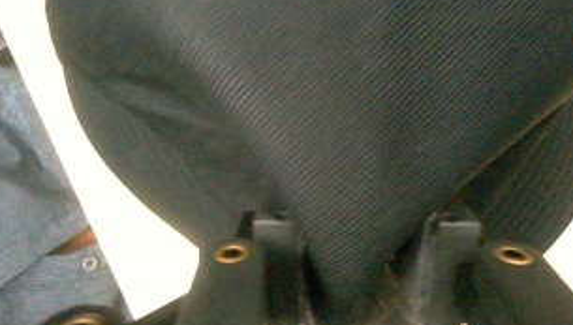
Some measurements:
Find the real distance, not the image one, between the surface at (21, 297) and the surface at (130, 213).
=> About 116 mm.
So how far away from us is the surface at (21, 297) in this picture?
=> 360 mm, roughly.
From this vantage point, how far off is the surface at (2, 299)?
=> About 351 mm.
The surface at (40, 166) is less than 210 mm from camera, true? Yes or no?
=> No
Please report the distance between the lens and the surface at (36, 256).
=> Depth: 356 mm.
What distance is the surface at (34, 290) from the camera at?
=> It's roughly 364 mm from the lens.
